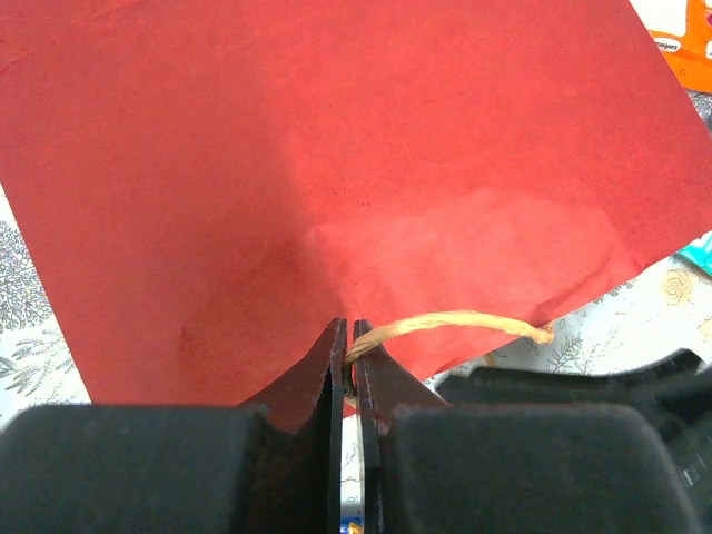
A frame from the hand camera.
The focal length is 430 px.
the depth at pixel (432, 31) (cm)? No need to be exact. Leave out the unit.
20
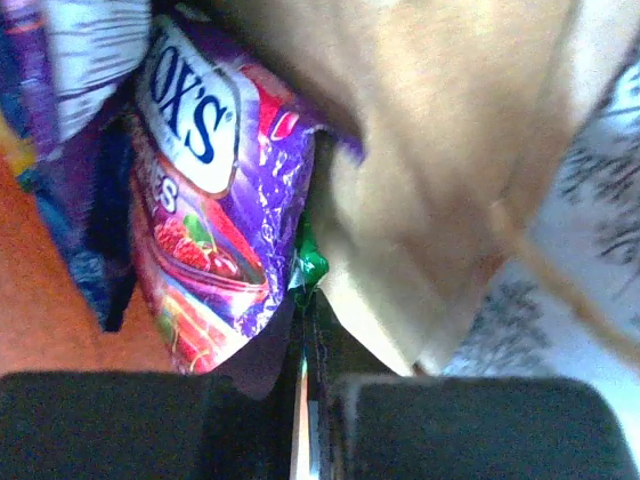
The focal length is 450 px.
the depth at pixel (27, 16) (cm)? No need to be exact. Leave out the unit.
8
